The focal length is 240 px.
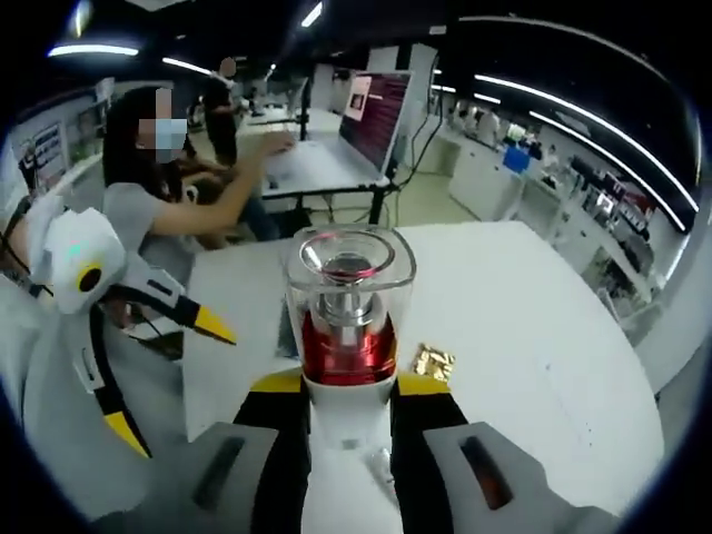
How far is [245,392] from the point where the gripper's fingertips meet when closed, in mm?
227

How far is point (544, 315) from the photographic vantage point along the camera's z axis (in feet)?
1.394

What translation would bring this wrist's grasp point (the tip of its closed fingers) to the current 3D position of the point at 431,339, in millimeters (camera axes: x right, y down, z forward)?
(118, 62, 232)

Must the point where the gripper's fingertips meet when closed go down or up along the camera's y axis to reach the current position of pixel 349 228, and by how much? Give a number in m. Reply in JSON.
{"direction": "up", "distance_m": 0.070}

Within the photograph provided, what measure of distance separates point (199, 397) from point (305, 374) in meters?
0.265

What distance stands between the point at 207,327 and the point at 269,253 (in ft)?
0.996

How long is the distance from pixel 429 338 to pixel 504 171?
2.370m

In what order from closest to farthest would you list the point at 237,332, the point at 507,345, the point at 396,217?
the point at 237,332 < the point at 507,345 < the point at 396,217

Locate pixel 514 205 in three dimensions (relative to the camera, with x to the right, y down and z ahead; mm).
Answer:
(1341, -520, 1563)

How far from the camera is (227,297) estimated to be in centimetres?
36.7

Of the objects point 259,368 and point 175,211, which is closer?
point 259,368

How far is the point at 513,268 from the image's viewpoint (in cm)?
54.9

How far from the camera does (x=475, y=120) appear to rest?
3.656 m

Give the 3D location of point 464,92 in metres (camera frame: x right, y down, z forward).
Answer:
(2.439, -3.809, 3.631)

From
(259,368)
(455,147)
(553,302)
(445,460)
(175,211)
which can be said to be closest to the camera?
(445,460)

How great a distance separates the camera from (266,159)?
542 millimetres

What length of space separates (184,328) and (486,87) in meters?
5.891

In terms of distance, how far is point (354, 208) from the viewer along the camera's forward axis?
211.5cm

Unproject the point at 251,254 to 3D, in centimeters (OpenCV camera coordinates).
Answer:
(-20.7, -2.9, 45.7)

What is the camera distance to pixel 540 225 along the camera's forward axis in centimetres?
135.9

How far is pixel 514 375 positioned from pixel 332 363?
399 mm

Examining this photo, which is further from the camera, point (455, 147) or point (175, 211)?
point (455, 147)

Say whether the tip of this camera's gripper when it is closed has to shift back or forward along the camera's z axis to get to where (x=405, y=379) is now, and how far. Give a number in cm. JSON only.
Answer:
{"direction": "back", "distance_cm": 3.4}

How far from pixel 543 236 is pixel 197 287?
2025 millimetres

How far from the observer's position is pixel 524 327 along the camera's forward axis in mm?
393

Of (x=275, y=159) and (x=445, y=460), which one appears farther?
(x=275, y=159)

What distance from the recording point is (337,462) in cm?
20.7
